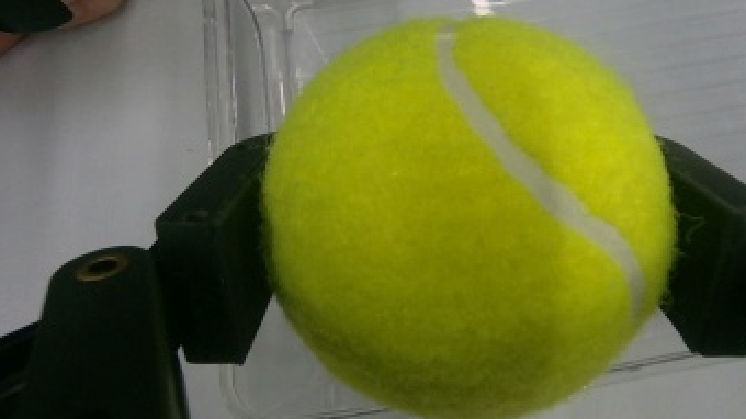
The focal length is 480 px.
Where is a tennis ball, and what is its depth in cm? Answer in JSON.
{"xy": [466, 207], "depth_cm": 6.4}
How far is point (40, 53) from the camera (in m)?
0.212
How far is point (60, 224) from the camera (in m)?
0.189
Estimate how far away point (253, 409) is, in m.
0.168
